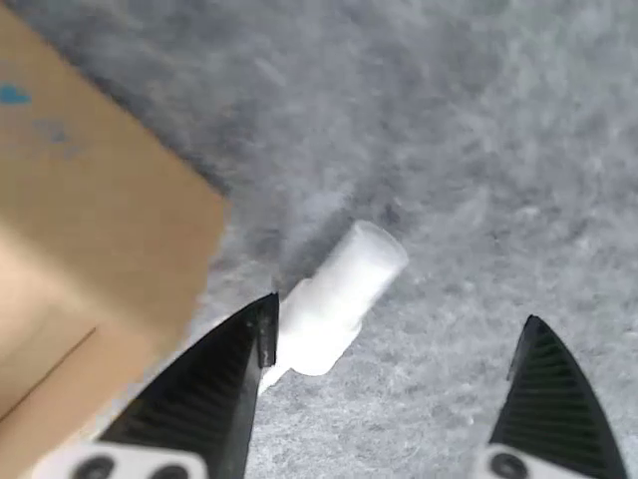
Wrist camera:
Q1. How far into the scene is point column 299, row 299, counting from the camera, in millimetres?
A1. 148 millimetres.

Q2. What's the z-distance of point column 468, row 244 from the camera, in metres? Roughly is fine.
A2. 0.14 metres.

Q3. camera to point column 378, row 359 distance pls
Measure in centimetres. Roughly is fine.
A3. 17 centimetres.

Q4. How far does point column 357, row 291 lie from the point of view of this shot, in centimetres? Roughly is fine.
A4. 14 centimetres.

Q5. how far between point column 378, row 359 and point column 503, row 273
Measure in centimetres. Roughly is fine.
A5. 5 centimetres.

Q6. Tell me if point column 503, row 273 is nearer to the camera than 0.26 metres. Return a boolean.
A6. True

